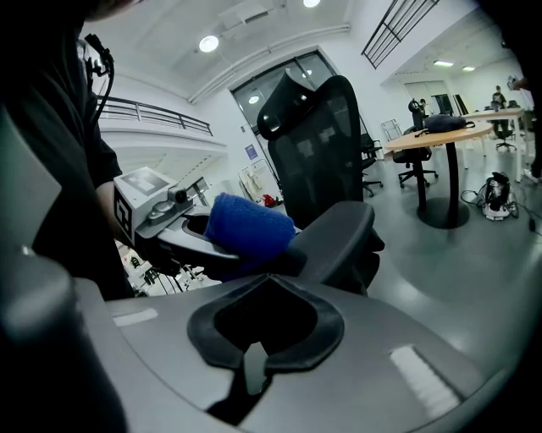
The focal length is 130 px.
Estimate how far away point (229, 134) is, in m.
3.698
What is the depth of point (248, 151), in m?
3.785
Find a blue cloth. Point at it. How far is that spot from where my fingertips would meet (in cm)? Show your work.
Where the fingertips would meet: at (264, 272), depth: about 10.7 cm
Blue cloth: at (255, 232), depth: about 12.0 cm
Forward = object depth - fingertip depth = 12.0 - 10.7 = 1.3 cm
Right of the fingertips: about -1.0 cm
Down from the fingertips: about -3.4 cm
Distance = sqrt(forward^2 + right^2 + down^2) = sqrt(1.3^2 + (-1.0)^2 + (-3.4)^2) = 3.8 cm
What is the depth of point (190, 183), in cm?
448.3
